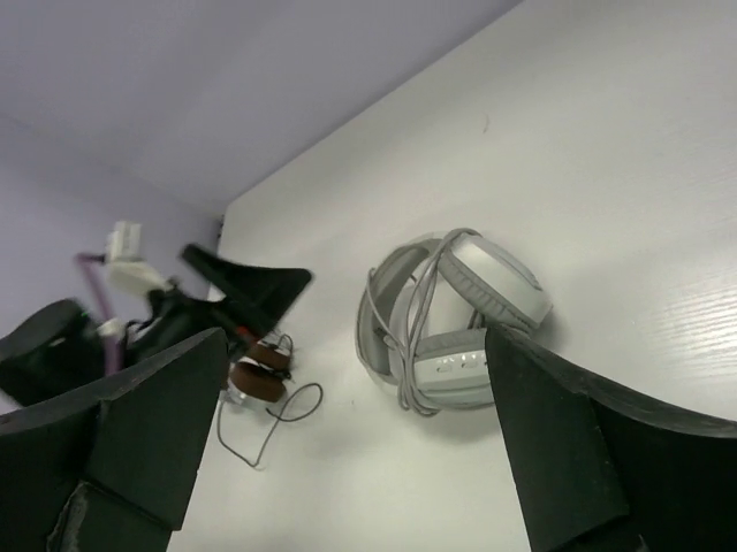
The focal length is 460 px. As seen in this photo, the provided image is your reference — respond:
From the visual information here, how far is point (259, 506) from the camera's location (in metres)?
0.601

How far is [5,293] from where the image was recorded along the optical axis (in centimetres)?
73.5

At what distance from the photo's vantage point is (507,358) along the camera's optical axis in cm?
12.9

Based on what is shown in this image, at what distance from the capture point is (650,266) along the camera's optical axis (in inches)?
15.18

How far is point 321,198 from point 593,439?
2.388ft

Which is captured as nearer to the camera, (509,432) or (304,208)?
(509,432)

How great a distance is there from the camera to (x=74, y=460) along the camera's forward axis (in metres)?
0.075

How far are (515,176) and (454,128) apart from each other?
5.63 inches

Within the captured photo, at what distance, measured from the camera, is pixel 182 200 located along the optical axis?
102.7 centimetres

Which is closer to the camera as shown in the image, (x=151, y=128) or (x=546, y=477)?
(x=546, y=477)

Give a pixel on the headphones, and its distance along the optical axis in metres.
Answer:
(478,305), 0.384 metres

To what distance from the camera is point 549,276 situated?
1.457ft

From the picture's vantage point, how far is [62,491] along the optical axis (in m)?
0.072

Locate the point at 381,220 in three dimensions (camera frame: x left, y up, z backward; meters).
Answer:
(-0.015, 0.085, -0.649)

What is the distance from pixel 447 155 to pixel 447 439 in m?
0.360

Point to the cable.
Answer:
(417, 316)

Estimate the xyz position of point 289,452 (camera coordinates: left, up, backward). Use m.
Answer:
(0.107, -0.229, -0.601)

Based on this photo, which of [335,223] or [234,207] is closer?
[335,223]

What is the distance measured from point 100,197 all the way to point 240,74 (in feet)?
1.312
